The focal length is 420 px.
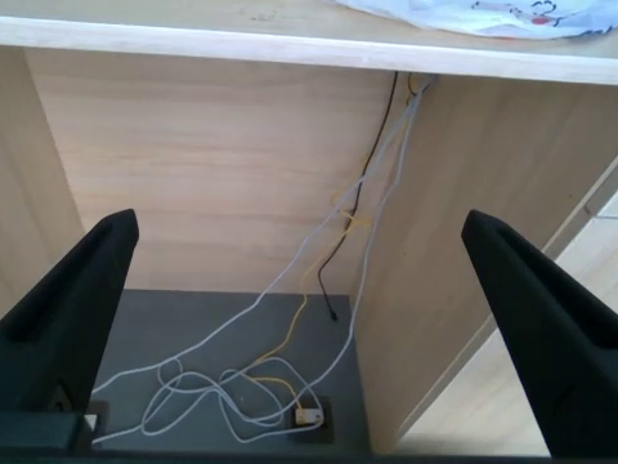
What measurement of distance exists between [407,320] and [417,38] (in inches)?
26.62

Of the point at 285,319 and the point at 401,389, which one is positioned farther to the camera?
the point at 285,319

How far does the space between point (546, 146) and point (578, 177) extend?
2.49 inches

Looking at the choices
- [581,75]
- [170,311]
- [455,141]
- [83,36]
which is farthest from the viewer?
[170,311]

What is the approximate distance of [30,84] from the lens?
0.793 meters

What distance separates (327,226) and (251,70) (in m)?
0.443

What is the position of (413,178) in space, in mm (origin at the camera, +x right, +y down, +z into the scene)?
(206, -102, 884)

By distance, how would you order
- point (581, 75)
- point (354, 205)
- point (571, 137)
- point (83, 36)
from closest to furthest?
point (83, 36), point (581, 75), point (571, 137), point (354, 205)

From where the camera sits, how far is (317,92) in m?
0.870

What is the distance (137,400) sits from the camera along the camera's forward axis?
3.487 ft

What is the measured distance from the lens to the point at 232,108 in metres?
0.878

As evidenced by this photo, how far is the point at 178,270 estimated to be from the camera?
121.8cm

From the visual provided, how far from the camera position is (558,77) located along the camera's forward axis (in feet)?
1.067

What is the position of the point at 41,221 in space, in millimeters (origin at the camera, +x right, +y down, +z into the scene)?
(-535, -21, 845)

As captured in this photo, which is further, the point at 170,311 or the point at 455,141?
the point at 170,311

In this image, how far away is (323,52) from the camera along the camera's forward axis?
295 mm

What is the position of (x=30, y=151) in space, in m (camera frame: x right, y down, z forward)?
(-0.531, -0.153, 0.805)

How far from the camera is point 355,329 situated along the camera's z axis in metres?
1.249

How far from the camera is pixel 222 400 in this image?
109.2 cm

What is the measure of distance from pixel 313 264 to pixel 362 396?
367 mm

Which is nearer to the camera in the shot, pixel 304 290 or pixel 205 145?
pixel 205 145

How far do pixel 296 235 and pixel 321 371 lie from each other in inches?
14.72

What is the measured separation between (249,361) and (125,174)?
0.576m
